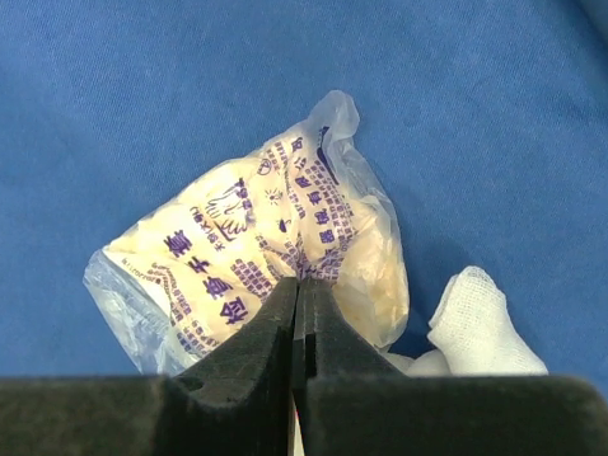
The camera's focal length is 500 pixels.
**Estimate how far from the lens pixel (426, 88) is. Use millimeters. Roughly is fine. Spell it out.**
One hundred fifty-three millimetres.

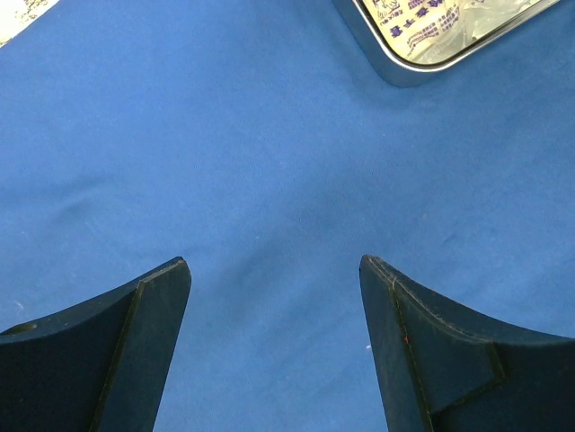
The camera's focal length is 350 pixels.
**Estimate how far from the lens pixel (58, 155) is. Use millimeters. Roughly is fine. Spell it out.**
Two hundred fifty-four millimetres.

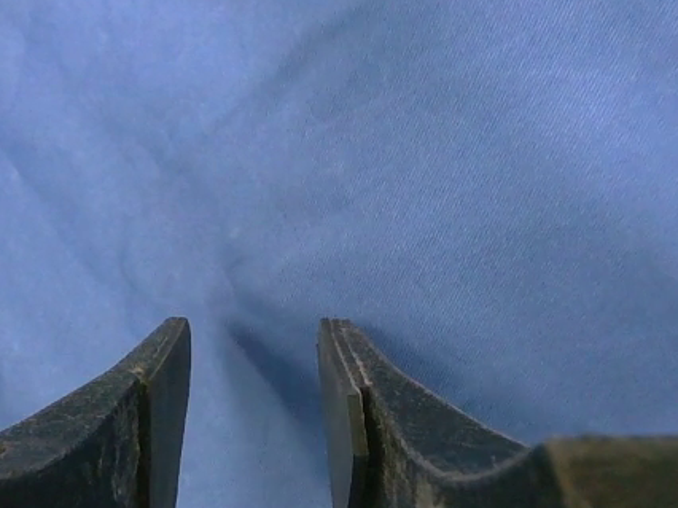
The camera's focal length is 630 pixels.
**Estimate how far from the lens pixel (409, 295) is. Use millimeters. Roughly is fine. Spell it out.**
One hundred fifty-two millimetres.

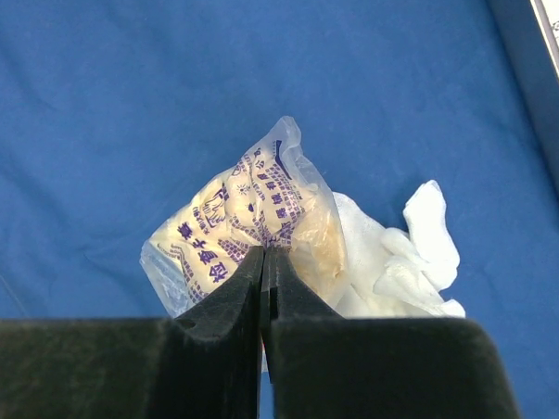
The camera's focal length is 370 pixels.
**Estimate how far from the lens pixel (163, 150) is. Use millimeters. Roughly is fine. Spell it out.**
Two hundred thirty millimetres.

